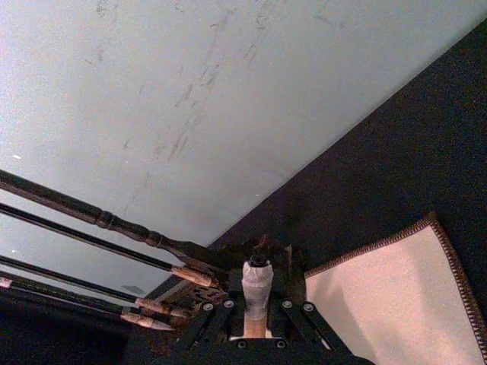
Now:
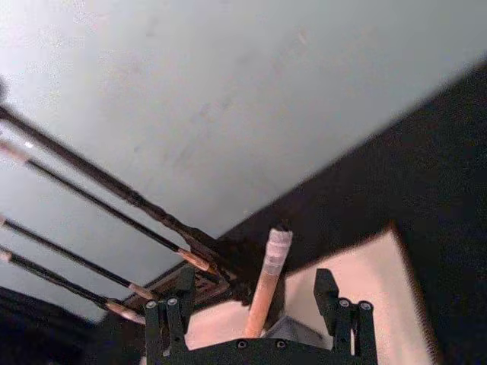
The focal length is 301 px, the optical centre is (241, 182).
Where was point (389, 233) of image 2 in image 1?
[429, 227]
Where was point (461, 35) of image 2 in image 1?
out of view
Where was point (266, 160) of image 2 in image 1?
[270, 138]
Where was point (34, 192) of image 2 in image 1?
hidden
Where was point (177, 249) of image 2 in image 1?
[170, 267]
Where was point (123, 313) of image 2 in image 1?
[140, 322]
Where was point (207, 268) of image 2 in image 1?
[209, 284]
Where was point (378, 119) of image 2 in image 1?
[402, 69]
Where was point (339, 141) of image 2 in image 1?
[355, 103]
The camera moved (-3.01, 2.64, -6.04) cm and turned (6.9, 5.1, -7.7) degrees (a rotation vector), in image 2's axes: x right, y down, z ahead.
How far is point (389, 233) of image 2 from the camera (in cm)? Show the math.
Same point in image 1: (429, 227)
Lens distortion: small
With the camera's turn undone = (429, 227) rotated by (-6.9, -5.1, 7.7) degrees = (389, 285)
Parallax in y = 285 − 233 = 52 px
Pixels from centre = 285 − 182 = 103 px
Depth = (focal length × move down − pixels from centre × move ahead) ÷ parallax = (301 × 2.64 − 103 × (-6.04)) ÷ 52 = (794.64 − (-622.12)) ÷ 52 = 1416.76 ÷ 52 = 27.2 cm
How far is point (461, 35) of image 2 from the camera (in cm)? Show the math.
Same point in image 1: out of view, so can't triangulate
Estimated depth ≈ 30.6 cm
